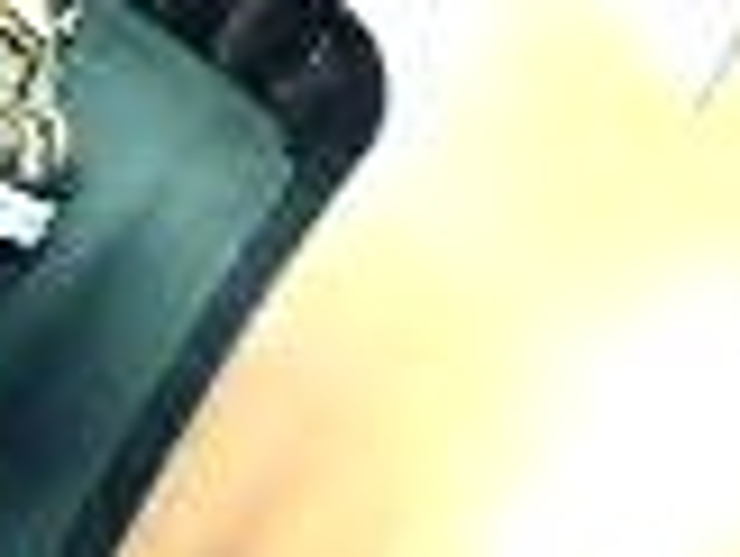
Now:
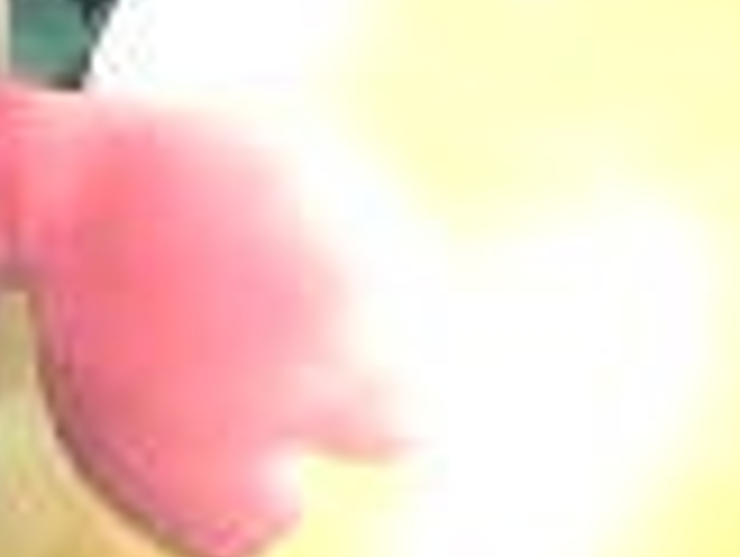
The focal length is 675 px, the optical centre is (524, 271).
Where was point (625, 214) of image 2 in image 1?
out of view
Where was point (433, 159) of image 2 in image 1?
[598, 276]
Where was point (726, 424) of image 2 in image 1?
out of view
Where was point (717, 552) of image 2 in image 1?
out of view
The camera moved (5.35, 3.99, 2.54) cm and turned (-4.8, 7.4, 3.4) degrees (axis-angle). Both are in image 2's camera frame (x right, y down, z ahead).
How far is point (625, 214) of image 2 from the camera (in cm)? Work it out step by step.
Match in image 1: out of view, so can't triangulate
Depth ≈ 59.0 cm
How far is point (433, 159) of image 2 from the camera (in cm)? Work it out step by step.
Match in image 1: (598, 276)
Lens distortion: small
With the camera's turn undone = (598, 276) rotated by (4.8, -7.4, -3.4) degrees = (509, 218)
Disparity in x = 509 - 433 = 76 px
Pixels from centre = 509 - 524 = -15 px
Depth = (focal length * move right - pixels from centre * move ahead) / disparity = (675 * 5.35 - (-15) * 2.54) / 76 = (3611.25 - (-38.1)) / 76 = 3649.35 / 76 = 48.0 cm
